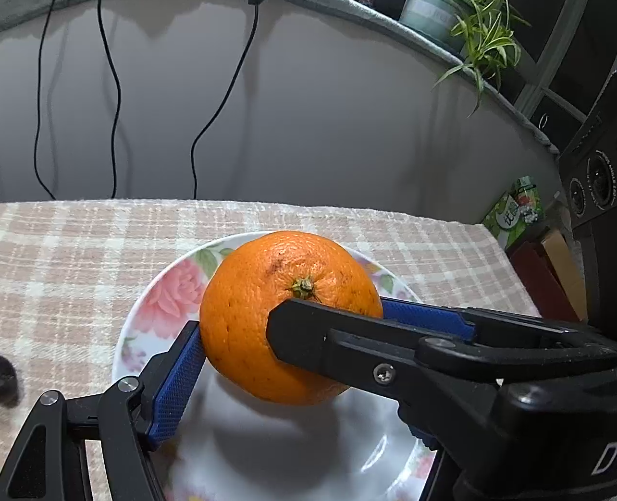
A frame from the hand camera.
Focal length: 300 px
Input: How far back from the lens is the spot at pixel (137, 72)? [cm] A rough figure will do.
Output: 25 centimeters
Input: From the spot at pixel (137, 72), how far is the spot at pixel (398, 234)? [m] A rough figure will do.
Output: 0.34 meters
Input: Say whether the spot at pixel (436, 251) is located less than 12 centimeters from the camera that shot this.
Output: no
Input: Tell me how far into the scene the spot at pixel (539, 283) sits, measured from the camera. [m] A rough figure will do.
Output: 0.59 meters
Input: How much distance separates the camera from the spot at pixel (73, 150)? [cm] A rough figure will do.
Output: 28 centimeters
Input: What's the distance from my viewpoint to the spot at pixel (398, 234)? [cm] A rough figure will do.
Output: 28 centimeters
